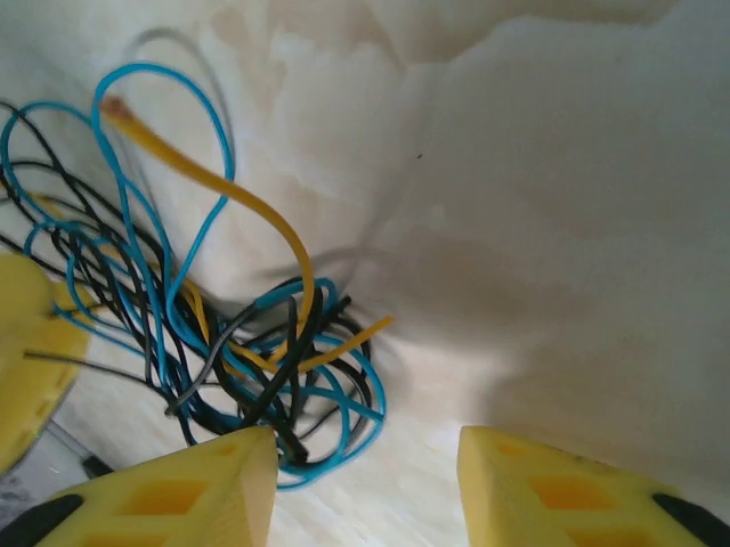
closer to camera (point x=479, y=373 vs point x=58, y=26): point x=479, y=373
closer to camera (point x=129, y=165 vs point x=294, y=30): point x=294, y=30
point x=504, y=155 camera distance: 7 cm
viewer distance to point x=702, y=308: 6 cm
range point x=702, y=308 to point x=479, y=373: 4 cm
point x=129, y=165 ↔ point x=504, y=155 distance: 12 cm
